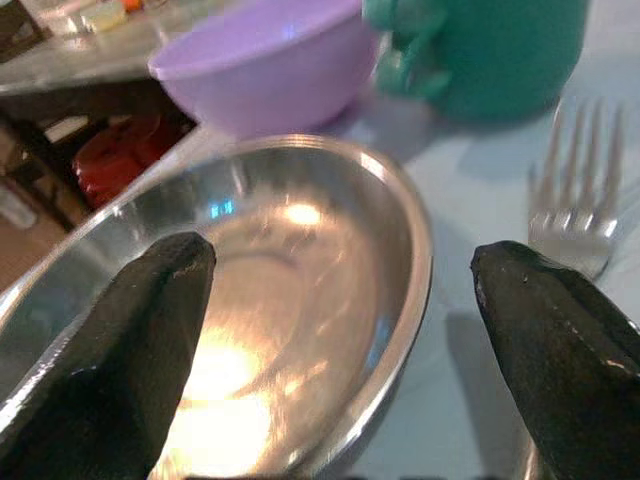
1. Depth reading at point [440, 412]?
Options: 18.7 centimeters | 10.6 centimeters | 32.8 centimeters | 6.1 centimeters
10.6 centimeters
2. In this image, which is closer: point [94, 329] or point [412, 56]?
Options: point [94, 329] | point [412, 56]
point [94, 329]
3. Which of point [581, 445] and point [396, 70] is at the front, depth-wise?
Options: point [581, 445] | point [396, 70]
point [581, 445]
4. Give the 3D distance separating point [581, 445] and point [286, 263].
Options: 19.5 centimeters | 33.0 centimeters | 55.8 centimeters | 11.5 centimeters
11.5 centimeters
